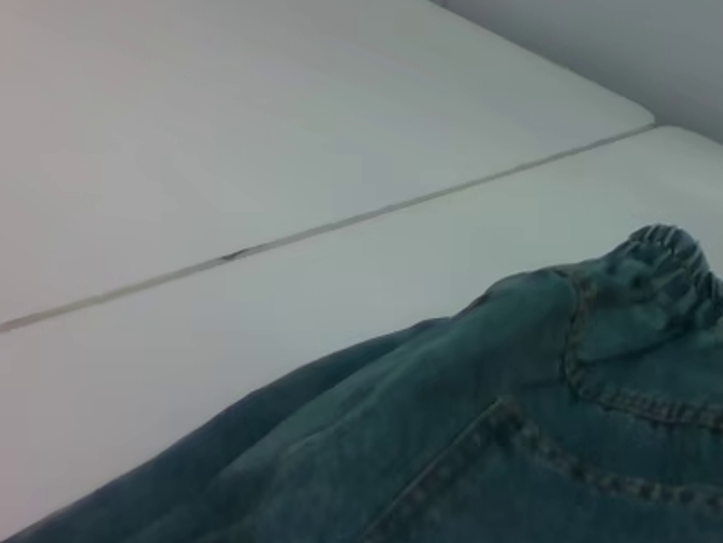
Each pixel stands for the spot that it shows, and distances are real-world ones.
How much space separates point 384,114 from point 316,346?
27.6 cm

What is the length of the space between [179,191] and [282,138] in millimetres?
100

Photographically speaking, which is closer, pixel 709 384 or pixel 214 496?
pixel 214 496

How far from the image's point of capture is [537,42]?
0.923m

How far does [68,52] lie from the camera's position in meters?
0.651

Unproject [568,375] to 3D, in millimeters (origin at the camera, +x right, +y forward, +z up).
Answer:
(79, 424, -40)

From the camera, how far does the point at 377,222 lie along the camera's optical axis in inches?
21.98

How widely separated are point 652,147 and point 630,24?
15.5cm

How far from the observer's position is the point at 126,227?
495 millimetres

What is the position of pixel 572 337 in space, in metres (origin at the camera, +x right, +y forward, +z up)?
(0.083, 0.436, -0.026)

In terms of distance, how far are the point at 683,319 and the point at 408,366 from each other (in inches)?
5.68

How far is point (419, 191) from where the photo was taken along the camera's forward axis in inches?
23.75

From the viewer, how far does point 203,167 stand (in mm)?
565

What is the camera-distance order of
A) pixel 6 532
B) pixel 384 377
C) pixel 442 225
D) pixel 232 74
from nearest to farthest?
pixel 6 532 < pixel 384 377 < pixel 442 225 < pixel 232 74

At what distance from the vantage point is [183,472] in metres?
0.351

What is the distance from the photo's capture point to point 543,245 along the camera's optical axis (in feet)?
1.906

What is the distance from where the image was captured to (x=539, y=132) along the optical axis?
0.731 metres

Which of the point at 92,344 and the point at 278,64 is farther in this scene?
the point at 278,64

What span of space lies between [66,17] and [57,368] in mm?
364

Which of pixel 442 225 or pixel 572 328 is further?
pixel 442 225

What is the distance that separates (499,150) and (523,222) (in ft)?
0.316

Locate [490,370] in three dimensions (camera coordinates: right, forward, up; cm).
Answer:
(4.7, 40.6, -3.6)

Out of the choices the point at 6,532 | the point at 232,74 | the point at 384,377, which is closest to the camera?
the point at 6,532
